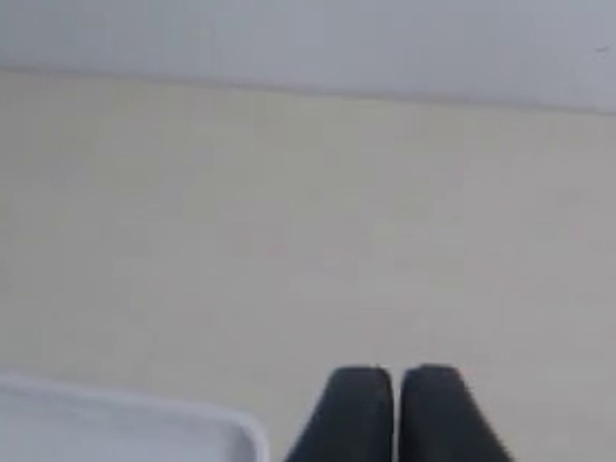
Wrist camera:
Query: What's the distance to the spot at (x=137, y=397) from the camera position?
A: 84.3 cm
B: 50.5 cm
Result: B
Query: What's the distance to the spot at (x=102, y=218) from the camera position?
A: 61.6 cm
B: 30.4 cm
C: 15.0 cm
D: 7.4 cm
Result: A
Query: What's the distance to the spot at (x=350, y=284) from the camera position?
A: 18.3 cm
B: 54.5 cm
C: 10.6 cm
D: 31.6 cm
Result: B
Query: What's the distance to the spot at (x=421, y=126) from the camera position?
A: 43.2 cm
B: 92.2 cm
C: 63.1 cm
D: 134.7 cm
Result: C
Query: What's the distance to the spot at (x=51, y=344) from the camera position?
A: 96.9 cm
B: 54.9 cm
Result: B
